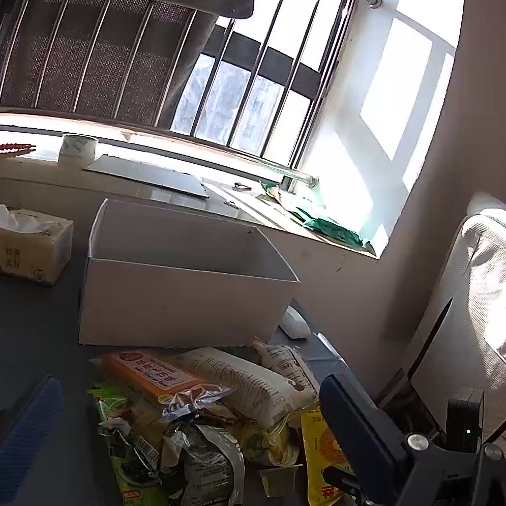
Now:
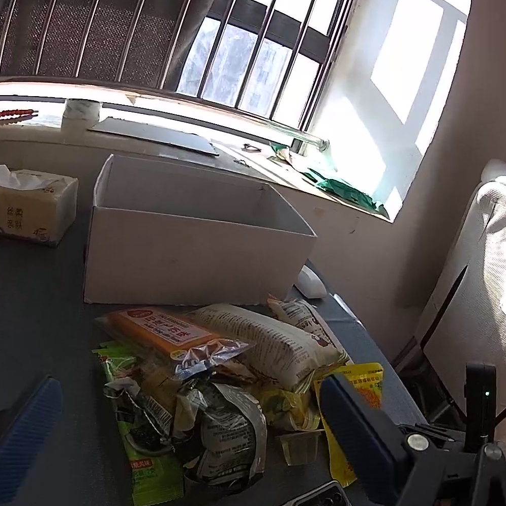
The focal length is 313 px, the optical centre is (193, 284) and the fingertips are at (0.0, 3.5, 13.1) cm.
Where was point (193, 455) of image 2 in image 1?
[177, 488]
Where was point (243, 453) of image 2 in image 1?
[222, 487]
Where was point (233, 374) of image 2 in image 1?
[215, 415]
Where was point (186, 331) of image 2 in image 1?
[173, 376]
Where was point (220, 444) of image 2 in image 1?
[201, 479]
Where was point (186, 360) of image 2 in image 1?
[172, 404]
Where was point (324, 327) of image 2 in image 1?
[304, 369]
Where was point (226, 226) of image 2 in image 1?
[213, 275]
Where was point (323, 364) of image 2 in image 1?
[299, 407]
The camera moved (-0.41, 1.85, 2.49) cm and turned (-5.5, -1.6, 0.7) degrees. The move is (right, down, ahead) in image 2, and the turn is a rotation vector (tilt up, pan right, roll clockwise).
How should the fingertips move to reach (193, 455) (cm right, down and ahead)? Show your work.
Same point in image 1: (177, 488)
Lens distortion: too large to triangulate
Estimated depth ~ 17.9 cm
Right of the camera ~ 0.0 cm
Down from the camera ~ 10.9 cm
From the fingertips = (right, down, depth) - fingertips = (0.0, 10.9, 17.9) - (0.0, 3.5, 13.1) = (0.0, 7.4, 4.8) cm
Would closing now pinch that exact spot? no
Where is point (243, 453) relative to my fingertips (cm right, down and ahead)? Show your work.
Same point in image 1: (222, 487)
Lens distortion: large, but it mostly cancels out here
With the camera's turn undone = (222, 487) rotated by (5.5, 1.6, -0.7) degrees = (231, 447)
Disparity in x = 231 - 243 = -12 px
Pixels from centre = 231 - 193 = 38 px
Depth = (focal length * move right - pixels from centre * move ahead) / disparity = (313 * (-0.41) - 38 * 2.49) / (-12) = (-128.33 - 94.62) / (-12) = -222.95 / (-12) = 18.6 cm
Right of the camera ~ 3.4 cm
Down from the camera ~ 11.3 cm
From the fingertips = (right, down, depth) - fingertips = (3.4, 11.3, 18.6) - (0.0, 3.5, 13.1) = (3.4, 7.8, 5.5) cm
Would closing now pinch that exact spot? no
